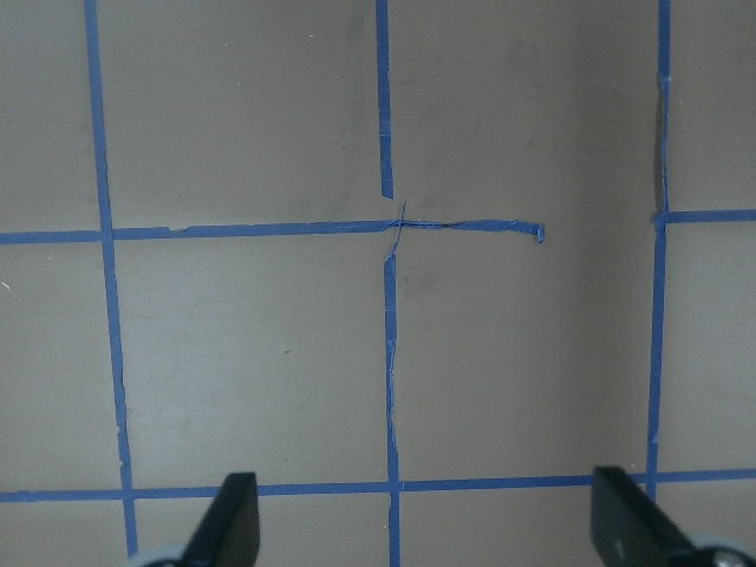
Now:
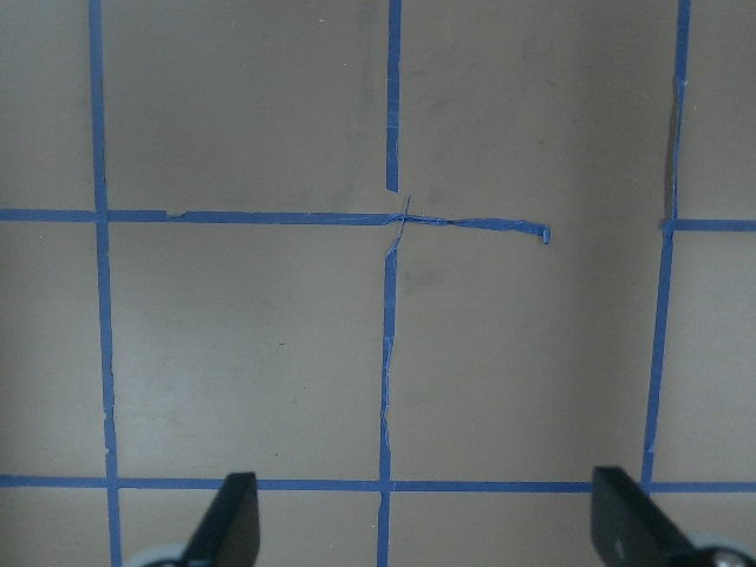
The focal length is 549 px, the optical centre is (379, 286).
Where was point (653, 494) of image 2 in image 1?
[660, 484]
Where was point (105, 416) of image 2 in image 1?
[118, 429]
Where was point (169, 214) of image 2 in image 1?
[172, 230]
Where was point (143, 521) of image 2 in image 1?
[159, 531]
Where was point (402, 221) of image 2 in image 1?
[398, 226]
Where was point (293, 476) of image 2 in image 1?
[304, 481]
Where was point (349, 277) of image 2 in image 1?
[349, 283]
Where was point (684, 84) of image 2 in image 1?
[668, 80]
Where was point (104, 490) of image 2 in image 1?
[120, 502]
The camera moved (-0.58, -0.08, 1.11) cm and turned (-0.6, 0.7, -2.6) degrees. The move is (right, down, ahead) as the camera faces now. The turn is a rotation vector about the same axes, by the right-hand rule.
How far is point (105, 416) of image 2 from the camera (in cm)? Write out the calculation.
Match in image 1: (118, 429)
Lens distortion: small
Without the rotation = (118, 429) rotated by (0.6, -0.7, 2.6) degrees = (104, 412)
Shift in y = 412 - 416 = -4 px, too small to triangulate
Depth by eye ~ 48.5 cm
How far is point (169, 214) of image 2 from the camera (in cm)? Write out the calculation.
Match in image 1: (172, 230)
Lens distortion: small
Without the rotation = (172, 230) rotated by (0.6, -0.7, 2.6) degrees = (167, 214)
Shift in x = 167 - 169 = -2 px, too small to triangulate
Depth by eye ~ 46.4 cm
